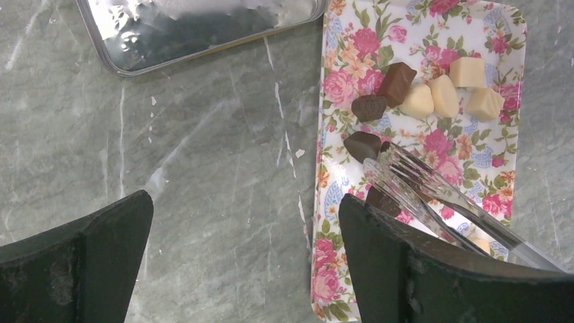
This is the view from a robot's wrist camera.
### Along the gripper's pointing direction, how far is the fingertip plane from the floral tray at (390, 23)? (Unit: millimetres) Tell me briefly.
About 201 mm along the axis.

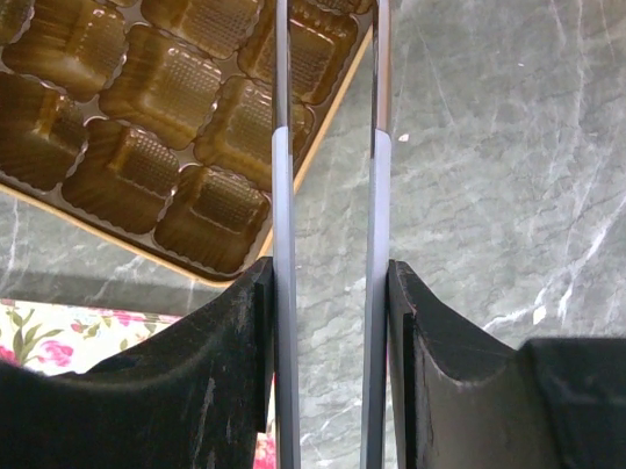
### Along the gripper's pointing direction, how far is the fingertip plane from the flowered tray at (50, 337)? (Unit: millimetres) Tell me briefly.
About 41 mm along the axis.

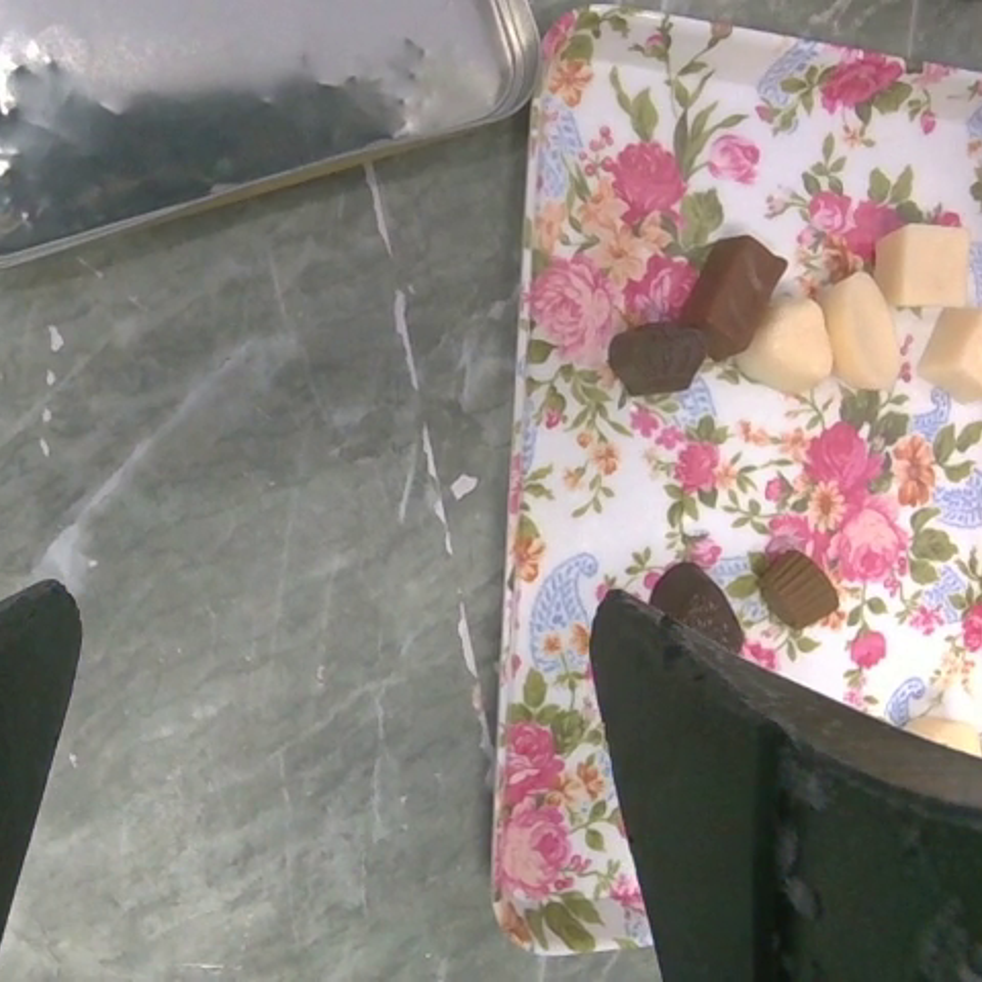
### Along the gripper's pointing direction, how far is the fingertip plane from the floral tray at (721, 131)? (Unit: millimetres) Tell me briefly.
About 198 mm along the axis.

